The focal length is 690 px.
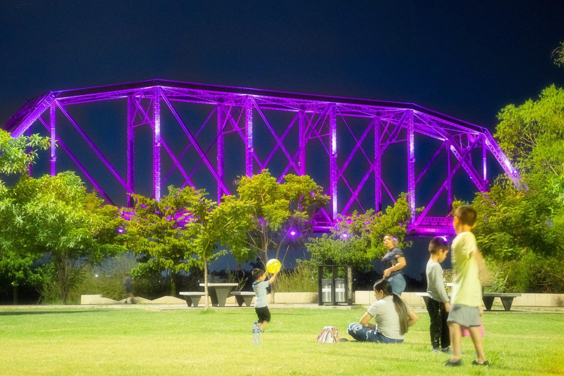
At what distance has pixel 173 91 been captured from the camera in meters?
48.8

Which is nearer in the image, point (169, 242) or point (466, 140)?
point (169, 242)

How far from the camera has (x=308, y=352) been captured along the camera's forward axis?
882cm

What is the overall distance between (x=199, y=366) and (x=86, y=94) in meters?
43.1

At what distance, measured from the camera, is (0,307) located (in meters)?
32.0

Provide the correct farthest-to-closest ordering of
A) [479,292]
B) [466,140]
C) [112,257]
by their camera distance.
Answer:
[466,140], [112,257], [479,292]

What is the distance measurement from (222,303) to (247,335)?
1788cm

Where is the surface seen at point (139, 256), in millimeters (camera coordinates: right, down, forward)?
(-8414, 4035, 41062)

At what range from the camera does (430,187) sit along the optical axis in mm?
68875

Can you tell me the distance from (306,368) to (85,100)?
4442 centimetres

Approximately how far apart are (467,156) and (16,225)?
4999 cm

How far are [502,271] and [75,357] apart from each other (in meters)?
29.3

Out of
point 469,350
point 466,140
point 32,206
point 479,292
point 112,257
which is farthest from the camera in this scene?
point 466,140

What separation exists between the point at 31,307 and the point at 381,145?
35093 mm

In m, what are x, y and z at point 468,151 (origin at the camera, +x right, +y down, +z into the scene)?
(17.20, -3.36, 63.97)

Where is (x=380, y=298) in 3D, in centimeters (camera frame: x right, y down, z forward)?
(142, 160, 1004)

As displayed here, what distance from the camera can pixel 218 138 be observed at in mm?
51375

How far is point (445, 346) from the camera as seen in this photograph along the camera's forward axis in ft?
30.2

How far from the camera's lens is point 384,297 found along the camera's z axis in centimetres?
993

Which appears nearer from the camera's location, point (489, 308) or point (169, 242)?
point (489, 308)

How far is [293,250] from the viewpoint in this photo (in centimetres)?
5019

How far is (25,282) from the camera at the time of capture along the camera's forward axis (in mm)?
38938

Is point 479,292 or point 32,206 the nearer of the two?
point 479,292
